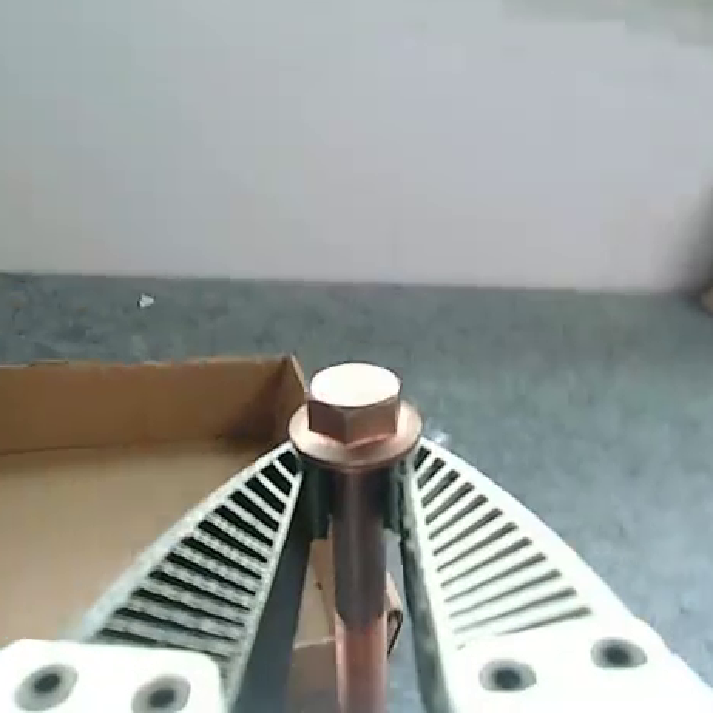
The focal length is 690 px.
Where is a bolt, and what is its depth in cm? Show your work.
Pixel: (352, 420)
Endpoints: (307, 405), (400, 405)
Apparent size = 400 - 307 = 93 px
Actual size ~ 1.5 cm
Depth = focal length * actual size / apparent size = 690 * 1.5 / 93 = 11.1 cm
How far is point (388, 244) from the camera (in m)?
0.522
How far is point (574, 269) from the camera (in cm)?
59.6
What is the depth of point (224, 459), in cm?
35.5
